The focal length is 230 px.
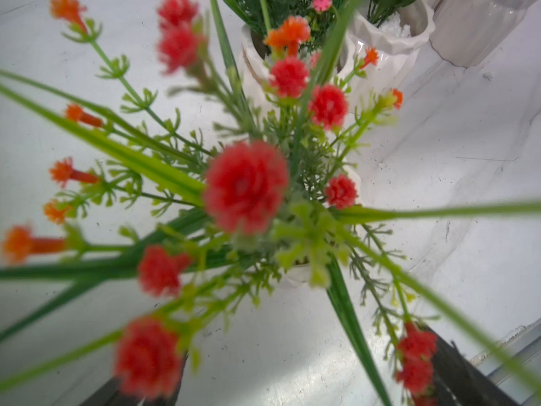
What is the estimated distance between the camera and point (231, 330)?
17.3 cm

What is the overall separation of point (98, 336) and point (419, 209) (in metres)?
0.278

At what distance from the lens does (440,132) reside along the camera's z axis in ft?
0.807

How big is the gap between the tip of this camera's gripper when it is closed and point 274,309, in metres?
0.089

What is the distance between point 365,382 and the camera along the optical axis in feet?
0.556

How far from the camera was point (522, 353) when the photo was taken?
0.605 feet

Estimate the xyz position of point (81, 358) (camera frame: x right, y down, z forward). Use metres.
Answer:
(-0.122, 0.095, 0.162)

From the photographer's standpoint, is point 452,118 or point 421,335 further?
point 452,118

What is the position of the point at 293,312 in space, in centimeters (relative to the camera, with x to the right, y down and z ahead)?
(1.9, 8.1, 18.0)

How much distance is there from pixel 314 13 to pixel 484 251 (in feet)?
0.833

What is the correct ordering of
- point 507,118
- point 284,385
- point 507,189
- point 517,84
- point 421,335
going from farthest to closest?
point 517,84 → point 507,118 → point 507,189 → point 284,385 → point 421,335

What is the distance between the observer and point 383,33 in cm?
17.3

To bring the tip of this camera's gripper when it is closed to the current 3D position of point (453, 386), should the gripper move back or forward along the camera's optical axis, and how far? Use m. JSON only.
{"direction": "back", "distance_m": 0.033}

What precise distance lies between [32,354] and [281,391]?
0.163 metres

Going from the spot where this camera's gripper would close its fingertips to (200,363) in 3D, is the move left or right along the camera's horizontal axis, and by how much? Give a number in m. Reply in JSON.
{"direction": "left", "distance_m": 0.058}

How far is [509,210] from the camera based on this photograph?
224 millimetres

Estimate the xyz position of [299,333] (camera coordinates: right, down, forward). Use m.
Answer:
(0.024, 0.095, 0.176)

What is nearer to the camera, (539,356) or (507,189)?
(539,356)

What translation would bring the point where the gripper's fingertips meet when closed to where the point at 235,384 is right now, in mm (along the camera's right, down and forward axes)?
(-34, 69, 69)

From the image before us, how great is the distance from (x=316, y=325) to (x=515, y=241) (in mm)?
231

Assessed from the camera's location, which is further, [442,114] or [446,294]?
[442,114]

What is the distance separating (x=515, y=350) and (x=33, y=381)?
373 mm

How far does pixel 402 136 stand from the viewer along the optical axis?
0.239 metres

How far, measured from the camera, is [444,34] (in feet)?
0.894

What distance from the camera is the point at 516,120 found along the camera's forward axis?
0.265 metres

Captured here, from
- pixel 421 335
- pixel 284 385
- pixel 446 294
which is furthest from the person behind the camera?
pixel 446 294

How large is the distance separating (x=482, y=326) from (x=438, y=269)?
59 millimetres
